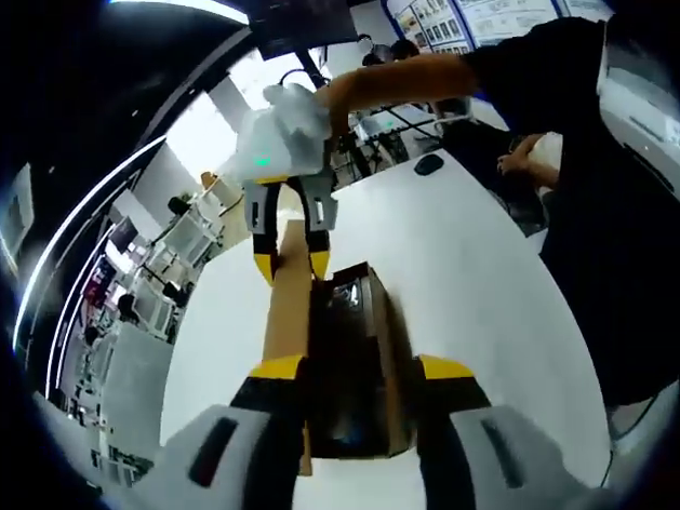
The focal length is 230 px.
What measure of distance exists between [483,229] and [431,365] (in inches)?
16.44

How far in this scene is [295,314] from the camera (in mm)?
211

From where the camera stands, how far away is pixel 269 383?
0.083 metres

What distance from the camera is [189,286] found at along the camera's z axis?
2.908m

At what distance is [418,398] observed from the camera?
0.072 meters

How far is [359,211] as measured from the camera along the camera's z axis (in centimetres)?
65.5

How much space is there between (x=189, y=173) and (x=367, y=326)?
244.39 inches

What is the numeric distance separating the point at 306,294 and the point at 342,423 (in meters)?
0.170

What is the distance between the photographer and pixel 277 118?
5.06 inches

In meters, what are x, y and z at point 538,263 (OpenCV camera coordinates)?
(0.358, 0.012, 0.292)

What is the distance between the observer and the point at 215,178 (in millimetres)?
4002

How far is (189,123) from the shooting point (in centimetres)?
386.1

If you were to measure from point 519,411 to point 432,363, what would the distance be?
10.58 inches

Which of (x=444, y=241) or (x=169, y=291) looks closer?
(x=444, y=241)

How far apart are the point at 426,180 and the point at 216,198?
4.782m

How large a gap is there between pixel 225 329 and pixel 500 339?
0.693 metres

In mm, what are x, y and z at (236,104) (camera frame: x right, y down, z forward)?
(-2359, -3340, 3831)

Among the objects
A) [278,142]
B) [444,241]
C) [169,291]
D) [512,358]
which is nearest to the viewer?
[278,142]

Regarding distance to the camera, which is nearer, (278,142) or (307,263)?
(278,142)

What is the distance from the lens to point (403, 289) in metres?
0.414

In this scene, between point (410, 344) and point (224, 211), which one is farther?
point (224, 211)

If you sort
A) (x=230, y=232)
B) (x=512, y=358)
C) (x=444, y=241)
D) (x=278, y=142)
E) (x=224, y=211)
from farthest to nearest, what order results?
(x=224, y=211) > (x=230, y=232) > (x=444, y=241) > (x=512, y=358) > (x=278, y=142)

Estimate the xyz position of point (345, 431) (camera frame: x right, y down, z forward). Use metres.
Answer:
(0.003, 0.214, 0.214)
